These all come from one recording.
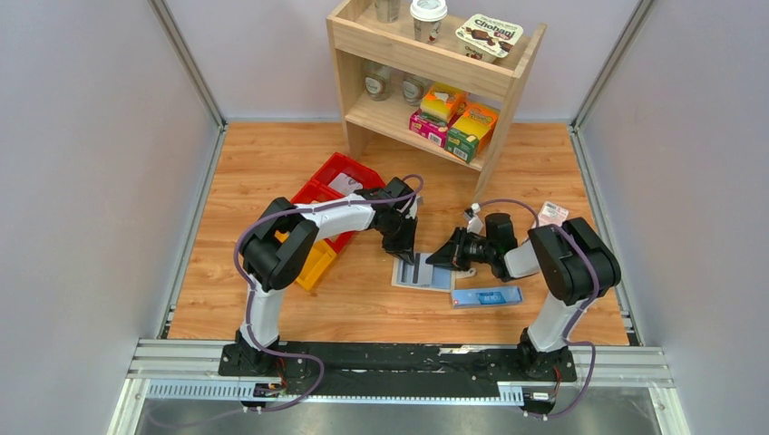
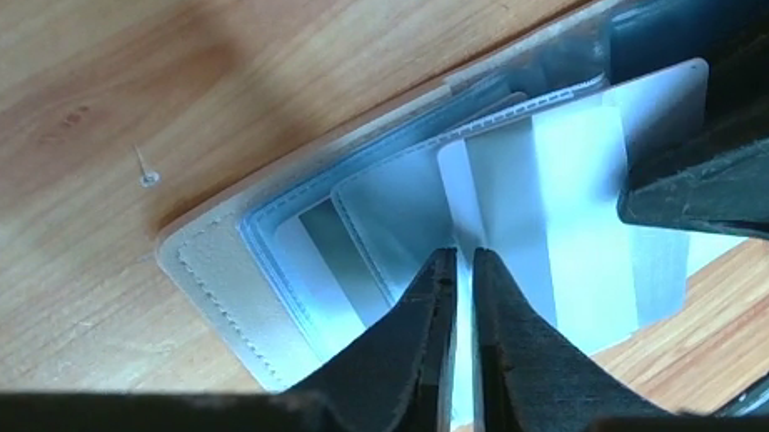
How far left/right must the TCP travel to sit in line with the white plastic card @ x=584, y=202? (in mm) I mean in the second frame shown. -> 25 mm right
